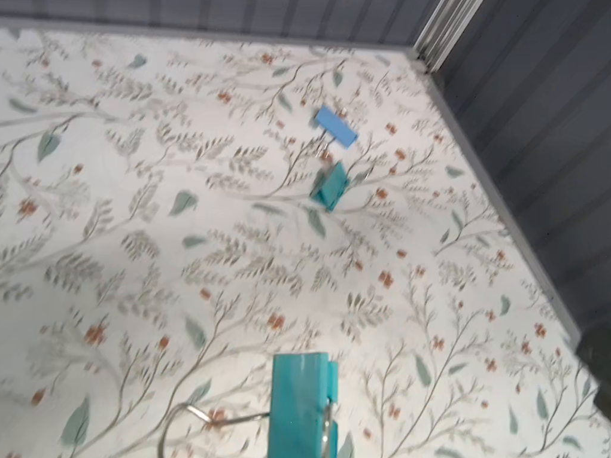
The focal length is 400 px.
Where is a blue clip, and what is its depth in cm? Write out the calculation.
Location: (329, 121)
Opposite edges: (318, 110), (352, 142)
Span in the image = sqrt((352 - 318)^2 + (142 - 110)^2) = 47 px
Real span ≈ 5.2 cm
Depth = focal length * real span / span in the image = 400 * 5.2 / 47 = 44.3 cm
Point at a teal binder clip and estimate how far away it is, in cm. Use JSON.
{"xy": [305, 375], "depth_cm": 12.3}
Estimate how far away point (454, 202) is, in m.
0.502
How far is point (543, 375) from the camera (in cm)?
43.3
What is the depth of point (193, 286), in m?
0.337
